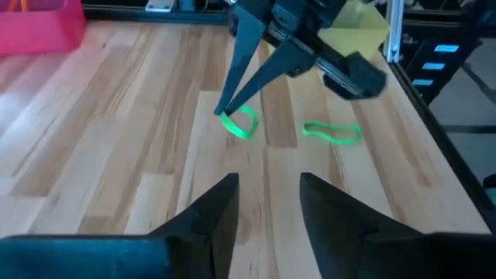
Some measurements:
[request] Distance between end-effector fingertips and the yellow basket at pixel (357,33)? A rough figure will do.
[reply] 0.36m
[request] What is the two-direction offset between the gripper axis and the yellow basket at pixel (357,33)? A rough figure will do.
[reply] right by 0.15m and up by 0.08m
